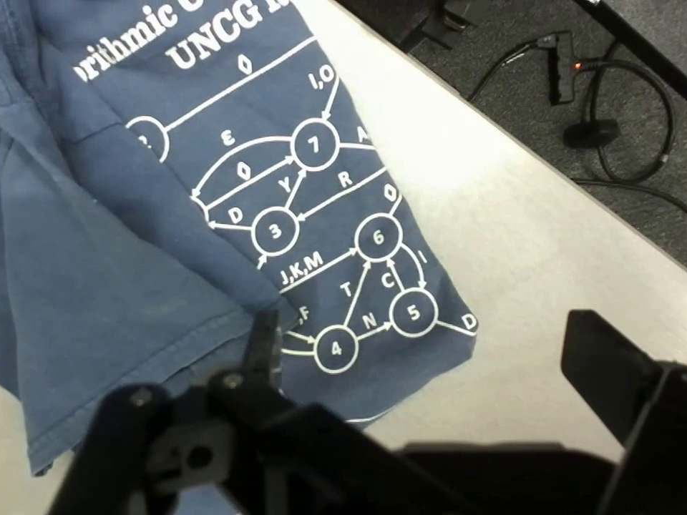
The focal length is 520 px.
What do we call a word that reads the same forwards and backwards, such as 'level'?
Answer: A word that reads the same in both directions is called a palindrome.
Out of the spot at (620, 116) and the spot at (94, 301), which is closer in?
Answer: spot at (94, 301)
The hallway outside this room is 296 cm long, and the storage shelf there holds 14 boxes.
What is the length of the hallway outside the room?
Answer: The hallway is 296 cm long.
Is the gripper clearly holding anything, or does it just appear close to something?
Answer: It's close to the blue fabric; a firm grip isn't clear
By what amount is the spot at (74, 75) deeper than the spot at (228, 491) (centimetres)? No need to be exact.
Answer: 16
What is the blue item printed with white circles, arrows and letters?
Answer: A piece of printed clothing or fabric
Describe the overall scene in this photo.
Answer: A crumpled blue fabric item with a white printed diagram lies on a pale tabletop, with dark gripper parts in the foreground. Beyond the table edge, a grey floor is visible with black cables and a small device showing an orange light.
